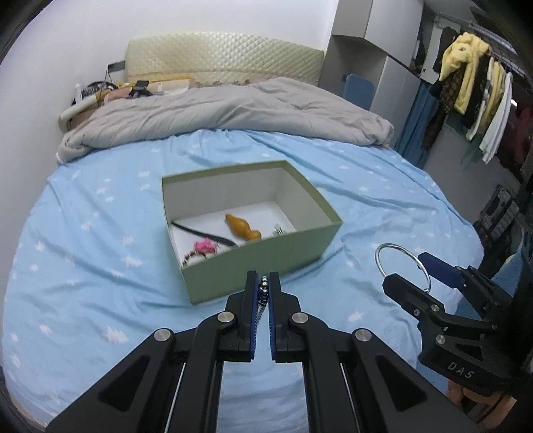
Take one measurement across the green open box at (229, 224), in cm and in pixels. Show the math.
Real size ≈ 27.9 cm
Edge pixels: (171, 243), (322, 195)
Size in the image = sqrt((322 - 171)^2 + (243 - 195)^2) = 158 px
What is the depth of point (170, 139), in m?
0.608
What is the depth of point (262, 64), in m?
1.383
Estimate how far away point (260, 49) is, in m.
1.271
